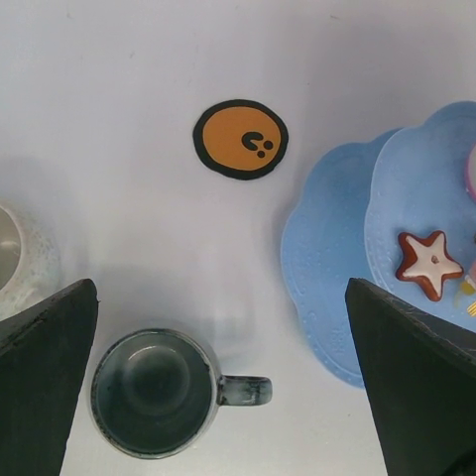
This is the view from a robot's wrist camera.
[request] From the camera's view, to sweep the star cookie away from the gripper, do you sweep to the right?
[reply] yes
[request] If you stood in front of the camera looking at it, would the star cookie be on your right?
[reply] no
